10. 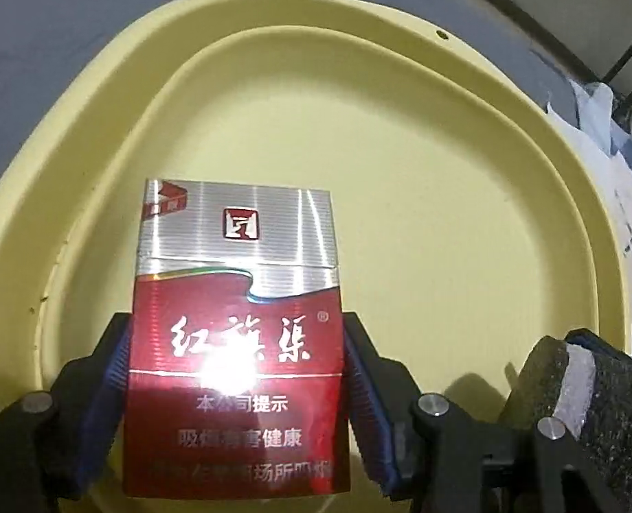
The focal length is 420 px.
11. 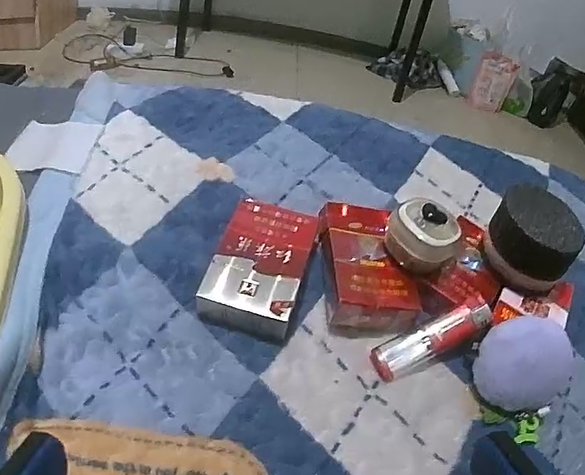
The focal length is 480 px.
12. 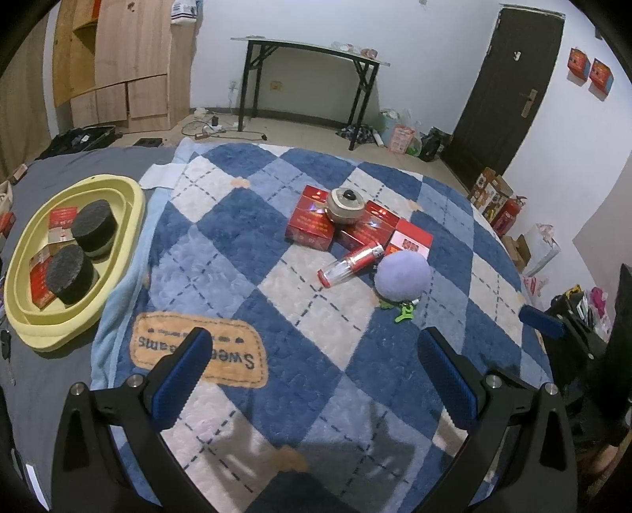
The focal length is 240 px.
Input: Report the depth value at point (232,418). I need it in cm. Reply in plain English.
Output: Depth: 16cm.
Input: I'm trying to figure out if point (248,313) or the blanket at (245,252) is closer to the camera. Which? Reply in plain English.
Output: Point (248,313) is nearer the lens.
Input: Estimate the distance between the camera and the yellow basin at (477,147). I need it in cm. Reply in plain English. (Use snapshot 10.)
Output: The yellow basin at (477,147) sits about 19cm away.
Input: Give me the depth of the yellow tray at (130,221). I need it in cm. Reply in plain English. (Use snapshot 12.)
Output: It's about 22cm away.
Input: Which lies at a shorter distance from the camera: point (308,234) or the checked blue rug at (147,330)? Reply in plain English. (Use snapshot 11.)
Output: The checked blue rug at (147,330) is nearer.
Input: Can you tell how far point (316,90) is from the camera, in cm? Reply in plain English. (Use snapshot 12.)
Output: Estimated at 157cm.
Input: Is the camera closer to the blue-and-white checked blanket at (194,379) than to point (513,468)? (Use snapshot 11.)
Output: No.
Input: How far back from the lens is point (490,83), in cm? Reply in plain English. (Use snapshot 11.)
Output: Roughly 178cm from the viewpoint.
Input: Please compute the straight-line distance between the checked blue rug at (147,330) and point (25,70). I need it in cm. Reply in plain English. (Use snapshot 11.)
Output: Best guess: 149cm.
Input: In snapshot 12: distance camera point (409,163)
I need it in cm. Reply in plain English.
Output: That's 167cm.
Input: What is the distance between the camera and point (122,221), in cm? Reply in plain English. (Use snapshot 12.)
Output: I'd say 22cm.
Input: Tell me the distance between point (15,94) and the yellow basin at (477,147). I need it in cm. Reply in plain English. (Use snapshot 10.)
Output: Estimated: 20cm.
